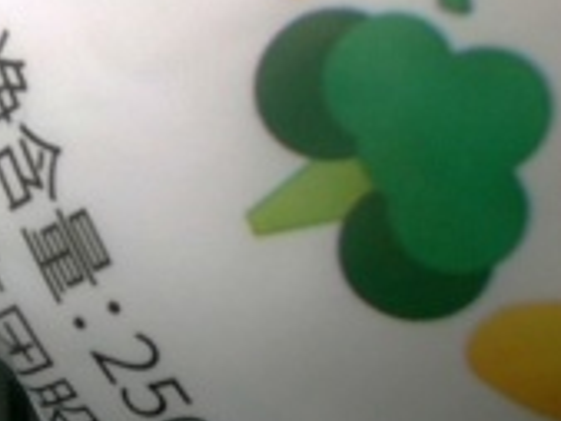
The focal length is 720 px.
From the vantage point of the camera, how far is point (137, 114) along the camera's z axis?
0.06 meters

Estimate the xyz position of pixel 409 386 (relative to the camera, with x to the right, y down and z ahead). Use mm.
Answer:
(10, 14, 58)

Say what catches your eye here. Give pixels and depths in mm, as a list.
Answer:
- white pouch (396,150): 52 mm

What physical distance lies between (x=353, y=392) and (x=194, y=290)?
15mm

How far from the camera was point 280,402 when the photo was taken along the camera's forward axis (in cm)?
6.2

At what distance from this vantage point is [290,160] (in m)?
0.05

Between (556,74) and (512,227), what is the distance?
0.01m

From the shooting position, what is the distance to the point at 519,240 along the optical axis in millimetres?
52

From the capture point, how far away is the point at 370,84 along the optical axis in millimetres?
51

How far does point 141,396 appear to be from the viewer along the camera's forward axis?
0.219 feet

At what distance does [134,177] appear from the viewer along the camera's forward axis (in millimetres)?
58

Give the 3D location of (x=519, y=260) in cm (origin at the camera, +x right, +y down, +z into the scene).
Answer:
(1.6, 0.3, 5.2)

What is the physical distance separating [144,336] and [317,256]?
1.8 centimetres

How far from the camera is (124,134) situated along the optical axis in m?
0.06
